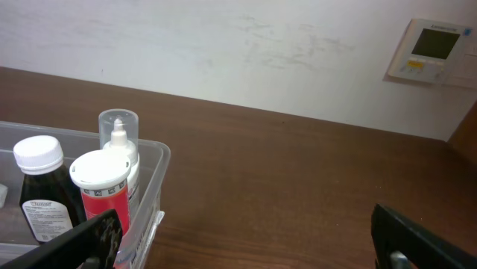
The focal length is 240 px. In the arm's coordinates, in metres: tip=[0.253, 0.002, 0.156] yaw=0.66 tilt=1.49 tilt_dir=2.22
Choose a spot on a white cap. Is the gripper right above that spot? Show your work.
White cap: at (37, 150)
Spot straight below the gripper: below the picture
Gap right in the picture ≈ -0.151 m
Gap up in the picture ≈ 0.091 m
Picture right, in the arm's axes = (cos(yaw), sin(yaw)) = (cos(0.66), sin(0.66)) = (0.790, 0.613)
Picture up, in the arm's axes = (-sin(yaw), cos(yaw)) = (-0.613, 0.790)
Move = gap right × picture right + gap up × picture up = -0.151 × (0.790, 0.613) + 0.091 × (-0.613, 0.790) = (-0.175, -0.021) m
New position = tip + move = (0.253, 0.002) + (-0.175, -0.021) = (0.078, -0.019) m
Distance to move = √((-0.175)² + (-0.021)²) = 0.176 m
Lined up (within 0.02 m)? 0.176 ≥ 0.02, so no
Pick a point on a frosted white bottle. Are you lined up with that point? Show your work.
Frosted white bottle: at (120, 143)
Spot straight below the gripper: below the picture
Gap right in the picture ≈ -0.091 m
Gap up in the picture ≈ 0.105 m
Picture right, in the arm's axes = (cos(yaw), sin(yaw)) = (cos(0.66), sin(0.66)) = (0.790, 0.613)
Picture up, in the arm's axes = (-sin(yaw), cos(yaw)) = (-0.613, 0.790)
Move = gap right × picture right + gap up × picture up = -0.091 × (0.790, 0.613) + 0.105 × (-0.613, 0.790) = (-0.136, 0.027) m
New position = tip + move = (0.253, 0.002) + (-0.136, 0.027) = (0.117, 0.029) m
Distance to move = √((-0.136)² + 0.027²) = 0.139 m
Lined up (within 0.02 m)? 0.139 ≥ 0.02, so no
